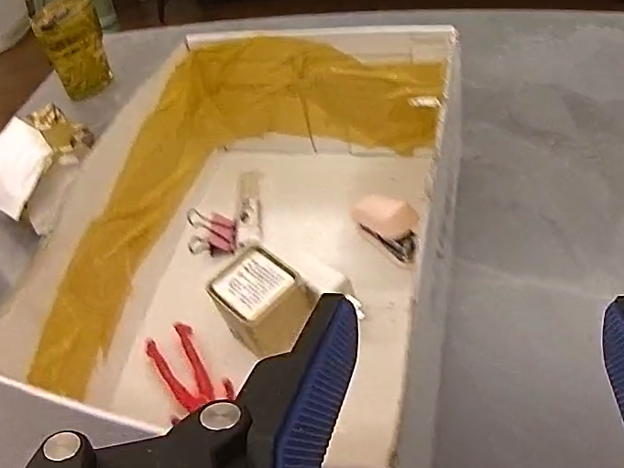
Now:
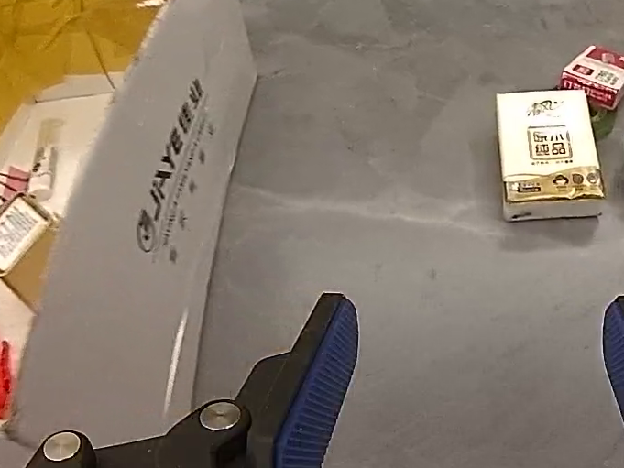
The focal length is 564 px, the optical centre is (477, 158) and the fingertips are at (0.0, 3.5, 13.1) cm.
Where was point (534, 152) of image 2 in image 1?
out of view
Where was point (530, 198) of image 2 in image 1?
out of view
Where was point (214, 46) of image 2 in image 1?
[455, 138]
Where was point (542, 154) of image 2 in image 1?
out of view
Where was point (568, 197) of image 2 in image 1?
out of view
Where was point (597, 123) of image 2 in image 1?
out of view
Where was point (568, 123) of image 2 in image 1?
out of view
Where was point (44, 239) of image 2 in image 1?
[296, 296]
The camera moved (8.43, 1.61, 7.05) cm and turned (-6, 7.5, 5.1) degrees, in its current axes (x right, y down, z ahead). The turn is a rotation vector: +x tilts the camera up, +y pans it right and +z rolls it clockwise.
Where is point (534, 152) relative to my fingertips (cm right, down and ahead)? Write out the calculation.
Same point in image 1: out of view, so can't triangulate
Depth by eye ≈ 29.9 cm
Right of the camera = (x - centre x) * depth / focal length = (534 - 477) * 29.9 / 564 = 3.0 cm
Down from the camera = (y - centre y) * depth / focal length = (152 - 158) * 29.9 / 564 = -0.3 cm
Offset = (right, down, depth) - fingertips = (3.0, -0.3, 29.9) - (0.0, 3.5, 13.1) = (3.0, -3.8, 16.8) cm
Would the fingertips close on that exact spot? no
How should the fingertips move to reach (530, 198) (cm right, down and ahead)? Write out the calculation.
Same point in image 1: out of view, so can't triangulate
Depth by eye ≈ 28.7 cm
Right of the camera = (x - centre x) * depth / focal length = (530 - 477) * 28.7 / 564 = 2.7 cm
Down from the camera = (y - centre y) * depth / focal length = (198 - 158) * 28.7 / 564 = 2.0 cm
Offset = (right, down, depth) - fingertips = (2.7, 2.0, 28.7) - (0.0, 3.5, 13.1) = (2.7, -1.5, 15.6) cm
Would the fingertips close on that exact spot? no
